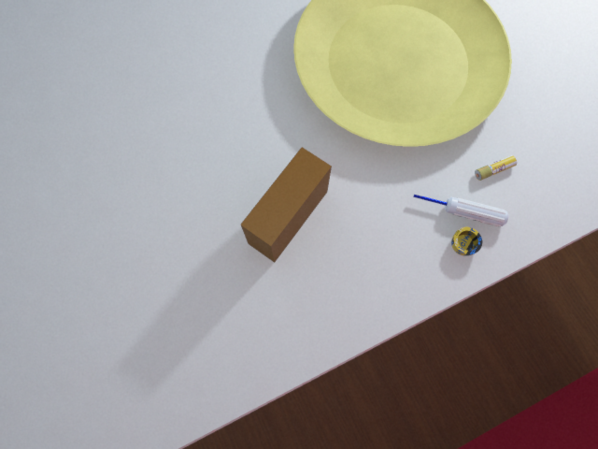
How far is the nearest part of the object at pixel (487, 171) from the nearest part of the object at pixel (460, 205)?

approximately 3 centimetres

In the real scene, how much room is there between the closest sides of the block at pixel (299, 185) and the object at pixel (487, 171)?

approximately 18 centimetres

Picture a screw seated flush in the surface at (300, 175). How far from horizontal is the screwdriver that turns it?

approximately 90 deg

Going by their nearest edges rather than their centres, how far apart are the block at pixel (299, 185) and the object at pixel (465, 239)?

approximately 16 centimetres

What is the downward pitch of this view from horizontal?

approximately 72 deg

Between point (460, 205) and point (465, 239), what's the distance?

approximately 4 centimetres

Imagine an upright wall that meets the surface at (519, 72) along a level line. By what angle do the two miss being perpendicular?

approximately 0 deg

